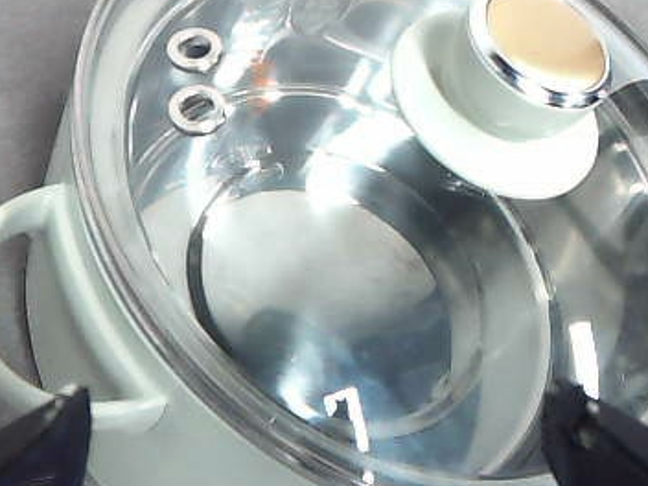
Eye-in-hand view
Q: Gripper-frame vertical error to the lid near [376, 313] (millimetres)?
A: 93 mm down
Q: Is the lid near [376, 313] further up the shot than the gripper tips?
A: yes
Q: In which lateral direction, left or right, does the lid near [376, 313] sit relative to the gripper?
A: right
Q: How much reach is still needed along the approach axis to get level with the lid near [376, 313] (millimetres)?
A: 231 mm
